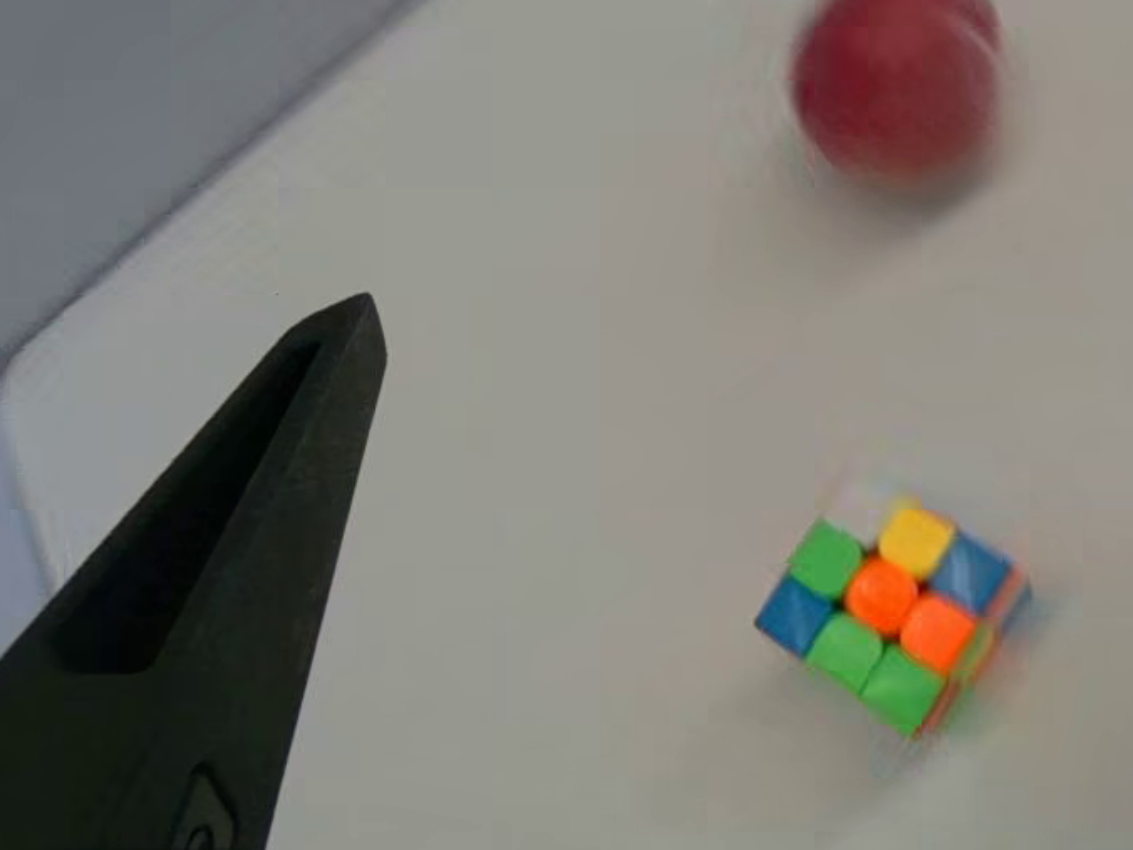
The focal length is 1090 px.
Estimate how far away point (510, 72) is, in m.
0.484
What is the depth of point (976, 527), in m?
0.358
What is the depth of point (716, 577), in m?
0.384
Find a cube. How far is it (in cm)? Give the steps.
Pixel: (897, 599)
Endpoints: (837, 682), (952, 521)
Apparent span = √((952 - 837)² + (682 - 521)²) = 198 px
Actual span ≈ 5.5 cm
Distance from the camera = focal length × actual span / apparent span = 1090 × 5.5 / 198 = 30.3 cm
